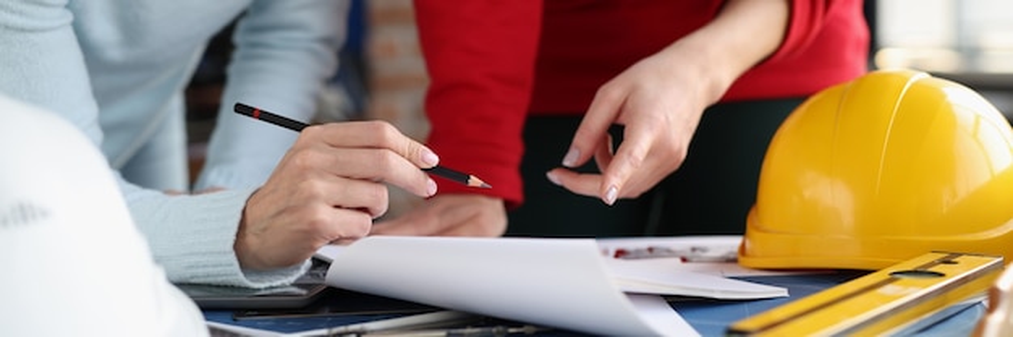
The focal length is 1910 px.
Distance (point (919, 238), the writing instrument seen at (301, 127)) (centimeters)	38
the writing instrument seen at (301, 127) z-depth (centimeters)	117
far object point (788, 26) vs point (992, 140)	point (788, 26)
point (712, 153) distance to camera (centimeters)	154
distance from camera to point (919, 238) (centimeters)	113
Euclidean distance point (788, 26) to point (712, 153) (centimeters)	21
